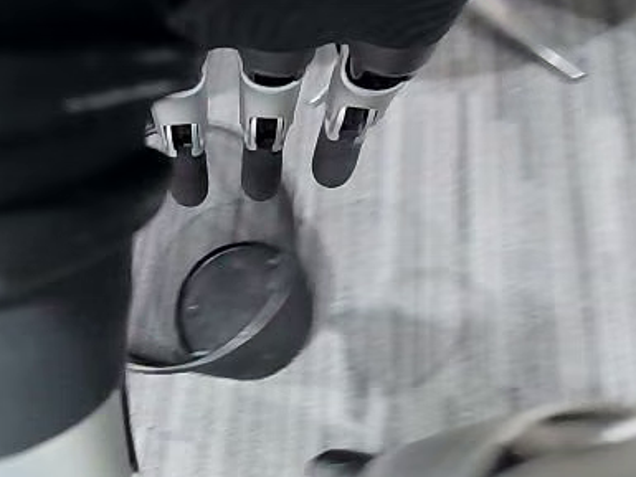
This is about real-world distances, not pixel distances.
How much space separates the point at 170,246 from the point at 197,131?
530 millimetres

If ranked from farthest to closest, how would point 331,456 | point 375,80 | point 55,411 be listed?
point 331,456 > point 375,80 > point 55,411

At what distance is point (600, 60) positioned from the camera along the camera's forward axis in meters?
0.660

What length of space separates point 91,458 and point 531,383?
0.568 m

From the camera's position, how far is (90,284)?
5.8 cm

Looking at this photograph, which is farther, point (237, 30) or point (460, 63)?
point (460, 63)

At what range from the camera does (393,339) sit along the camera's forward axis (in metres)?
0.589

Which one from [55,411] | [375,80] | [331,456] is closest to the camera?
[55,411]

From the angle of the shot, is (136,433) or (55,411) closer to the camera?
(55,411)

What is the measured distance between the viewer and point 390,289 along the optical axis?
606 mm

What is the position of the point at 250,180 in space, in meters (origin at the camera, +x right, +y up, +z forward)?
(-0.024, 0.021, 0.179)

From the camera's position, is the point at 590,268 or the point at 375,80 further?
the point at 590,268

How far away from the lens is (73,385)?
0.192ft

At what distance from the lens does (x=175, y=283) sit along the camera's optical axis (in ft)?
2.076

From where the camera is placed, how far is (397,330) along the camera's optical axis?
592 mm

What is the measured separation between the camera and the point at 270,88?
5.54 inches

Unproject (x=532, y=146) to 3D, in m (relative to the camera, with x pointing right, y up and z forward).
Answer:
(0.244, 0.109, 0.641)

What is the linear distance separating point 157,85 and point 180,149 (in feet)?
0.286

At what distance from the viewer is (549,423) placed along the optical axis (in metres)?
0.143

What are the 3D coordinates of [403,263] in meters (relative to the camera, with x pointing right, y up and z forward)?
(0.096, -0.029, 0.614)

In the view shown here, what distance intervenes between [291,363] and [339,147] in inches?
18.12

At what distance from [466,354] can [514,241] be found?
13.7 cm

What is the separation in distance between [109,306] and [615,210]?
0.647m
